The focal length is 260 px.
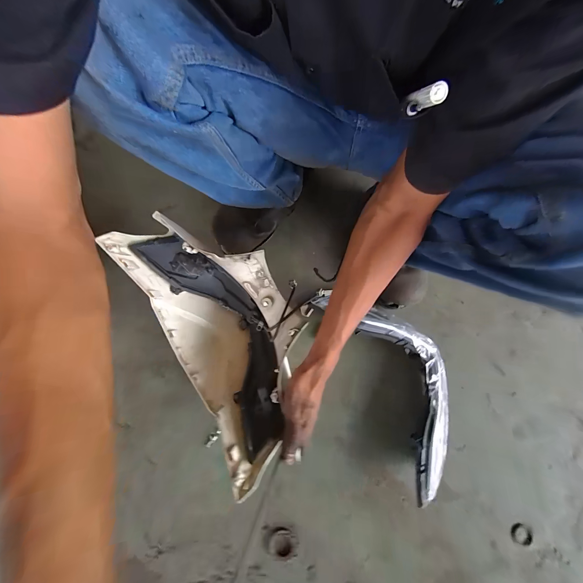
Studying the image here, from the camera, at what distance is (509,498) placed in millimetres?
504

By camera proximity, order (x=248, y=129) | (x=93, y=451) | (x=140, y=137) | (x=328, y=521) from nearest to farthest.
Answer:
(x=93, y=451)
(x=140, y=137)
(x=248, y=129)
(x=328, y=521)

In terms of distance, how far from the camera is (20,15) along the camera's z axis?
0.459 feet

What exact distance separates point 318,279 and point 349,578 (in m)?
0.561

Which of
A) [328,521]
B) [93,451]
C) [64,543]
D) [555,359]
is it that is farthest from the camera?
[555,359]

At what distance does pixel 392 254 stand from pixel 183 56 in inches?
11.17

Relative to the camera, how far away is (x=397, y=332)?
510 millimetres

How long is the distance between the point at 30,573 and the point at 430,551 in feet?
2.061

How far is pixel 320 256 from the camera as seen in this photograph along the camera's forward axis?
599 millimetres

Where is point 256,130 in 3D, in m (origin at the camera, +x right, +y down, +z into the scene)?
(-0.043, -0.193, 0.316)

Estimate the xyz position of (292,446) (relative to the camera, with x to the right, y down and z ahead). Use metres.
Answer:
(0.001, 0.199, 0.338)

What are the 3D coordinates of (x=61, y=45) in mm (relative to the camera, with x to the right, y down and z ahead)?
(-136, -146, 156)

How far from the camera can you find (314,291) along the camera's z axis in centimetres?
57.5

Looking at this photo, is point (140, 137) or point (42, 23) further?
point (140, 137)

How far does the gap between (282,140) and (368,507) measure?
0.656m

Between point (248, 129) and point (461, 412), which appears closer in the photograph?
point (248, 129)

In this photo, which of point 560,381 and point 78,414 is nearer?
point 78,414

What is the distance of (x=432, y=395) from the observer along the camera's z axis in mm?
482

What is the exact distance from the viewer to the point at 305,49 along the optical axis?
0.220m

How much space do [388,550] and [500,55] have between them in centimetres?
70.8

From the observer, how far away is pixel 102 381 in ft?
0.611

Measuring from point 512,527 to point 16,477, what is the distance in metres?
0.748

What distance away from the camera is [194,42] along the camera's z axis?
0.700 ft
